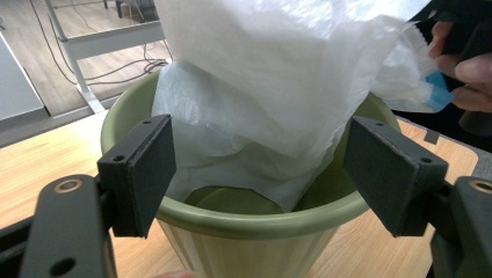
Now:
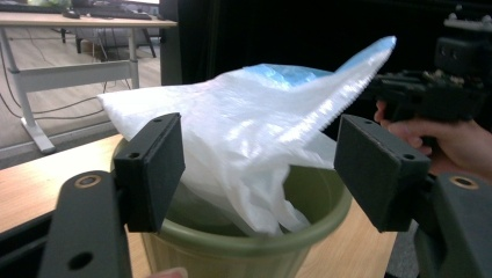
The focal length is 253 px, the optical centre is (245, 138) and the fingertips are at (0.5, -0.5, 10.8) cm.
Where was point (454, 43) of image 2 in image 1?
out of view
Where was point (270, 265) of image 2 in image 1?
[287, 246]
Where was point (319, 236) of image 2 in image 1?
[347, 217]
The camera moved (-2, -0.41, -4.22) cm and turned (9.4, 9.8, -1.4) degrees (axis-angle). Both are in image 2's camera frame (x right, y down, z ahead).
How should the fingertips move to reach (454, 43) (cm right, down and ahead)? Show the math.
Same point in image 1: out of view, so can't triangulate
Depth by eye ≈ 22.9 cm
Right of the camera ≈ 19.1 cm
Down from the camera ≈ -8.8 cm
From the fingertips = (right, down, depth) − fingertips = (19.1, -8.8, 22.9) − (0.5, -0.5, 10.8) = (18.6, -8.3, 12.1) cm
Between the fingers? no
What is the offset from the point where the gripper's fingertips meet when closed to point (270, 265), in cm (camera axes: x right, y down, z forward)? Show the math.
Same point in image 1: (287, 246)
Lens distortion: small
With the camera's turn undone = (287, 246) rotated by (-9.4, -9.8, 1.4) degrees = (242, 298)
Shift in y = 298 − 265 = 33 px
Pixels from centre = 298 − 138 = 160 px
Depth = (focal length × move down − pixels from centre × move ahead) / shift = (253 × (-0.41) − 160 × (-4.22)) / 33 = (-103.73 − (-675.2)) / 33 = 571.47 / 33 = 17.3 cm
Right of the camera = (x − centre x) × depth / focal length = (270 − 245) × 17.3 / 253 = 1.7 cm
Down from the camera = (y − centre y) × depth / focal length = (265 − 138) × 17.3 / 253 = 8.7 cm
From the fingertips = (right, down, depth) − fingertips = (1.7, 8.7, 17.3) − (0.5, -0.5, 10.8) = (1.2, 9.2, 6.5) cm
Between the fingers? no
